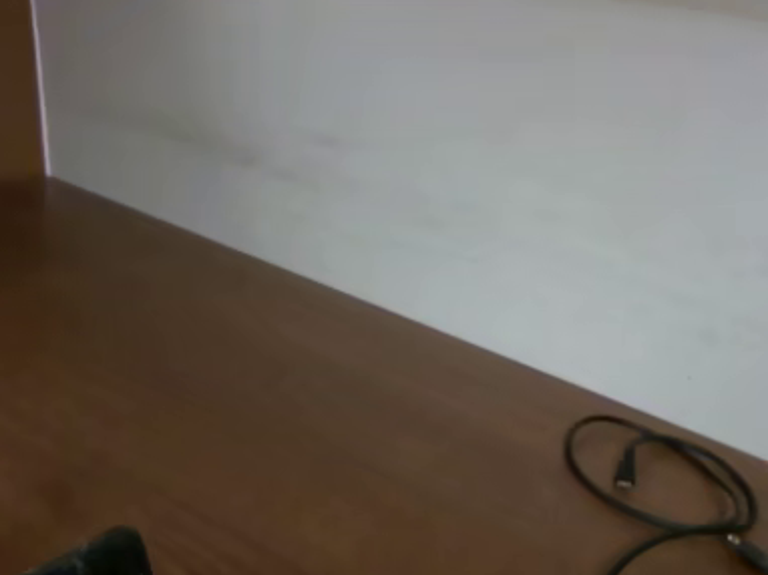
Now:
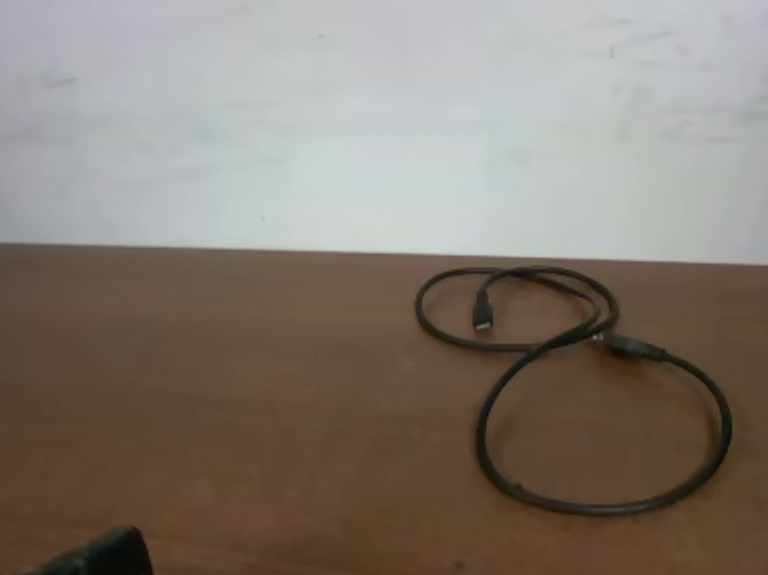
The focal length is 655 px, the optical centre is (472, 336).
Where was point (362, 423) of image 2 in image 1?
[496, 540]
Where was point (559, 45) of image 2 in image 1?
out of view
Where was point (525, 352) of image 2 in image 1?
[663, 528]
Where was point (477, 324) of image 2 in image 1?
[618, 480]
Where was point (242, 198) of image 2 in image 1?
[441, 282]
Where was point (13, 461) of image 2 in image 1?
[202, 458]
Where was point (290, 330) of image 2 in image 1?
[449, 421]
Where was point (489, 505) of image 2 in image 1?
out of view
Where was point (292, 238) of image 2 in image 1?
[470, 331]
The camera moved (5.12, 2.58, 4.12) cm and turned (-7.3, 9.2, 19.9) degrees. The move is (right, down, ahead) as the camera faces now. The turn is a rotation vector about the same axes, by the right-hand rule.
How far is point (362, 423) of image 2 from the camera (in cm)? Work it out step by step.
Same point in image 1: (496, 540)
Lens distortion: small
Corrected for the turn = (496, 540) rotated by (7.3, -9.2, -19.9) degrees = (445, 451)
Shift in x = 445 - 362 = 83 px
Pixels from centre = 445 - 472 = -27 px
Depth = (focal length × move right - pixels from centre × move ahead) / shift = (655 × 5.12 - (-27) × 4.12) / 83 = (3353.6 - (-111.24)) / 83 = 3464.84 / 83 = 41.7 cm
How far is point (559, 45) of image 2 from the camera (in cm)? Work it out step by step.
Same point in image 1: out of view, so can't triangulate
Estimated depth ≈ 53.2 cm
